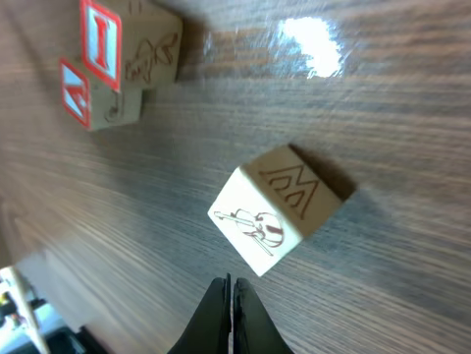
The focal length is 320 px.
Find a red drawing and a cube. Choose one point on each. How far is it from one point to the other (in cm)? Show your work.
Red drawing: at (261, 226), depth ≈ 10.4 cm
Cube: at (275, 205), depth ≈ 9.9 cm
Offset across the image ≈ 0.8 cm
Depth offset = 10.4 - 9.9 = 0.5 cm
Straight-line distance = √(offset across the image² + depth offset²) = √(0.8² + 0.5²) = 0.9 cm
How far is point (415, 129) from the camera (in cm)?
9.0
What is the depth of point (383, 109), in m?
0.09
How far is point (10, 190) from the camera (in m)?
0.49
